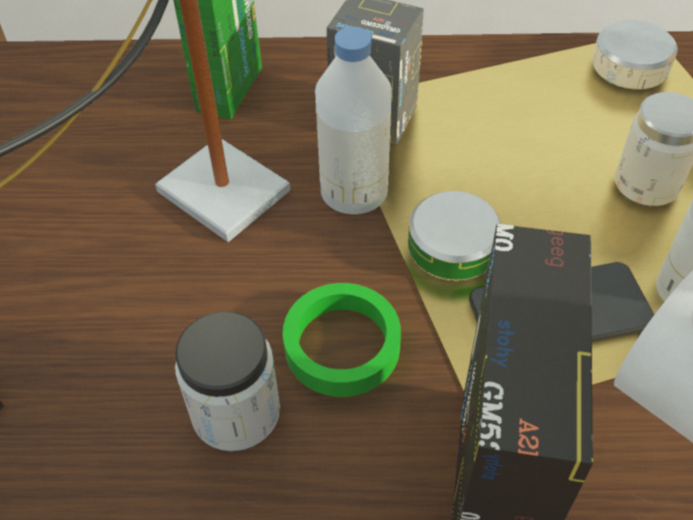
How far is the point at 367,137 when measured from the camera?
2.470 feet

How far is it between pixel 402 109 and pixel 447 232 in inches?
6.44

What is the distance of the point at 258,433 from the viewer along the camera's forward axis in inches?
26.32

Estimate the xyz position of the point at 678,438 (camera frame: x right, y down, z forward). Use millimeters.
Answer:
(265, 142, 684)

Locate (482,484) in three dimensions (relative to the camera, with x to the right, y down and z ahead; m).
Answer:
(0.077, 0.126, 0.482)

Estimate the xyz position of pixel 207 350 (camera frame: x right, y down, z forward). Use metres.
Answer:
(-0.101, 0.066, 0.622)

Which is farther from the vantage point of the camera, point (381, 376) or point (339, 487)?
point (381, 376)

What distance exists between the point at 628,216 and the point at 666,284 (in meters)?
0.098

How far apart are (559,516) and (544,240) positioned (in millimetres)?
164

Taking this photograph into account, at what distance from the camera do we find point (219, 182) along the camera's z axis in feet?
2.730

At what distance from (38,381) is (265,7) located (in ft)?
2.416

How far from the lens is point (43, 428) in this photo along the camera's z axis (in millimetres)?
696

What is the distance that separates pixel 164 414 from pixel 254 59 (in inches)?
16.64

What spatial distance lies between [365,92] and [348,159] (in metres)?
0.072

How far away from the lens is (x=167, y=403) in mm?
709

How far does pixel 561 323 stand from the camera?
19.35 inches

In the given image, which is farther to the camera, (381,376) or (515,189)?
(515,189)

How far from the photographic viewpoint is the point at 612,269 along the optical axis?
2.543 feet

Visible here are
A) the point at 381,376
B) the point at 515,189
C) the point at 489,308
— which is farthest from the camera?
the point at 515,189

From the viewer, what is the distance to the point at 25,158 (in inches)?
34.88

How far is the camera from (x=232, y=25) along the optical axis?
0.858 meters

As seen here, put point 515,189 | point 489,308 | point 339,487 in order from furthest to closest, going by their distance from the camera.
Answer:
point 515,189 → point 339,487 → point 489,308
